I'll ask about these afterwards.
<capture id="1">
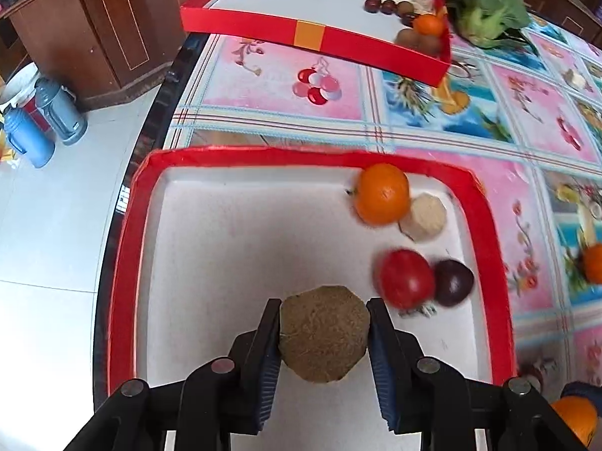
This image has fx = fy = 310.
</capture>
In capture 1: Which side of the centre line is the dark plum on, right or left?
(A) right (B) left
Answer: (A) right
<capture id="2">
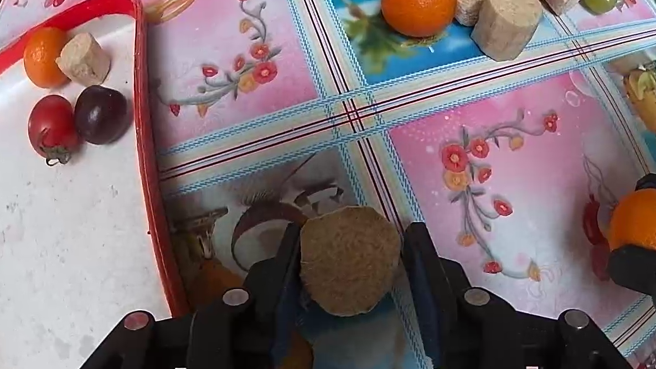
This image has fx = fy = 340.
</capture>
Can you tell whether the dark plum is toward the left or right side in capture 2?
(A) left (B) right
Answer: (A) left
